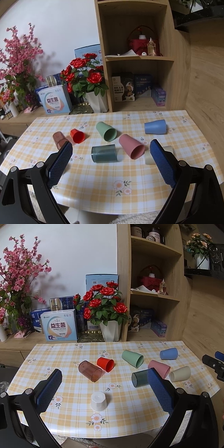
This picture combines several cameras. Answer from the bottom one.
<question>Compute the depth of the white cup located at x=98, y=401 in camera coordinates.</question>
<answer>Approximately 0.292 meters</answer>
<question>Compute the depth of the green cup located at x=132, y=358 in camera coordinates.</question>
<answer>Approximately 0.522 meters</answer>
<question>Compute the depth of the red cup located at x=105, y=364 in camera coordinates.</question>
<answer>Approximately 0.475 meters</answer>
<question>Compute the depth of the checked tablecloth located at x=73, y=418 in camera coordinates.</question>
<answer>Approximately 0.272 meters</answer>
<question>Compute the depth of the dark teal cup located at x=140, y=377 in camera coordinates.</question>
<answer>Approximately 0.401 meters</answer>
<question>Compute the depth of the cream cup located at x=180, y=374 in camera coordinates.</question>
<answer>Approximately 0.414 meters</answer>
